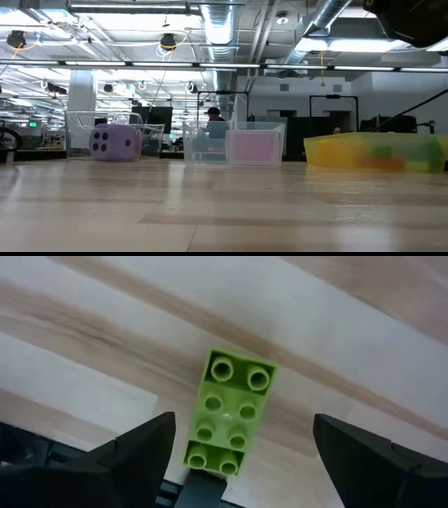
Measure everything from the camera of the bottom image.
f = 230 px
Q1. please estimate depth for the light green brick near (229, 411)
Measure in m.
A1. It's roughly 0.107 metres from the lens.

Q2. What two moves in the plane normal to the approach direction would put the TCP in line with the light green brick near (229, 411), in m?
A2. Needs 0.008 metres to the left and 0.006 metres up to point at the light green brick near (229, 411).

